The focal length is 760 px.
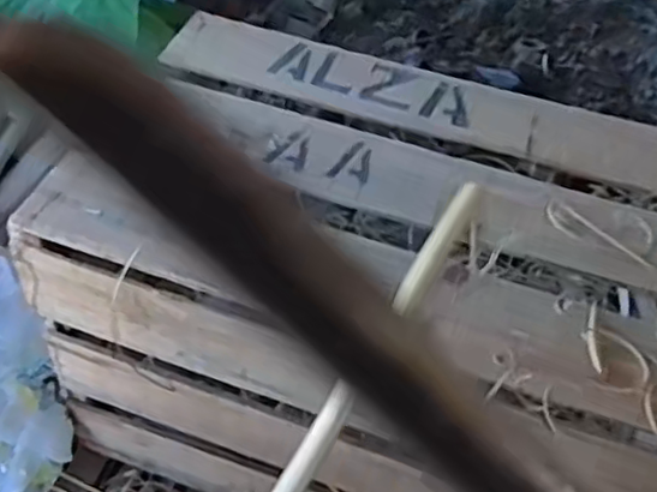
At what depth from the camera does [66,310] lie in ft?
2.137

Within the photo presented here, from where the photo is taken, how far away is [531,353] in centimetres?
54.5

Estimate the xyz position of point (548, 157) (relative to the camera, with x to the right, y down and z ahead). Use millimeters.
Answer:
(201, -81, 699)

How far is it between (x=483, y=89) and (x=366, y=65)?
11.8 cm

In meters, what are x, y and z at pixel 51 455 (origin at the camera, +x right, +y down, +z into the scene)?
(-0.268, 0.201, 0.737)

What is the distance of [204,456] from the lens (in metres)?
0.778

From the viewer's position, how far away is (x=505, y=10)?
1513 millimetres

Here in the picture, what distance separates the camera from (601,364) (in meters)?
0.541

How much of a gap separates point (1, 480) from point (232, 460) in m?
0.219

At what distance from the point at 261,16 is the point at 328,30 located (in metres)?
0.141

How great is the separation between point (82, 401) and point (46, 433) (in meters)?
0.056

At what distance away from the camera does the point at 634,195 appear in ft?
2.204

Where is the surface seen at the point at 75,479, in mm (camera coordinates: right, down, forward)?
(-280, 257, 846)

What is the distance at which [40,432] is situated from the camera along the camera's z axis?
737mm

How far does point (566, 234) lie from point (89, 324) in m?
0.405

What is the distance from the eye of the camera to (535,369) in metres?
0.541

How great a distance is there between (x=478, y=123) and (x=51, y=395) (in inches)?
19.84

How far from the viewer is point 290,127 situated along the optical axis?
687 millimetres
